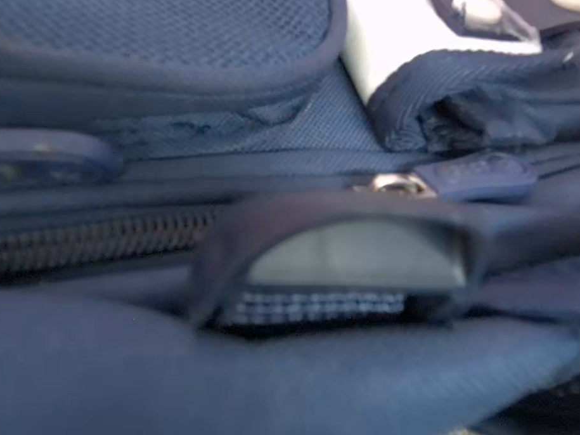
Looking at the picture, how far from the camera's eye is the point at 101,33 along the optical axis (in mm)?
74

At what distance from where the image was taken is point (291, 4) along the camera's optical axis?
0.294 feet

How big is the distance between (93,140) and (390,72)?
0.208ft

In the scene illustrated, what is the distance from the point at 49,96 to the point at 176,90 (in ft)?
0.062

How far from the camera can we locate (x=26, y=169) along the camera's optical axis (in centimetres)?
6.9

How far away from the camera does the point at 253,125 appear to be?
9.1cm

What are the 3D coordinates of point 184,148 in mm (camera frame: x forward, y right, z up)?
(88, -21, 14)

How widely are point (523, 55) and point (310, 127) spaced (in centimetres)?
5.4

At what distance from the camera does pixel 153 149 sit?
86 millimetres

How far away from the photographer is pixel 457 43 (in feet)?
0.316

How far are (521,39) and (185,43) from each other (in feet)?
0.269

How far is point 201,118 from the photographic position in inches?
3.24

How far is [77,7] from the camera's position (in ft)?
0.249

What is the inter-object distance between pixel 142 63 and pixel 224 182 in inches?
1.04

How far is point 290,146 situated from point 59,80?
1.80 inches

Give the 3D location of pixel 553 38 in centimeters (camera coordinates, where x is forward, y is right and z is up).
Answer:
(10.2, 7.0, 4.4)

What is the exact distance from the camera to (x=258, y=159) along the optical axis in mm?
93

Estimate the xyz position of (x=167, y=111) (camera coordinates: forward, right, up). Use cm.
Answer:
(7.7, -2.2, 1.8)

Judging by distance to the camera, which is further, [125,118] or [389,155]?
[389,155]
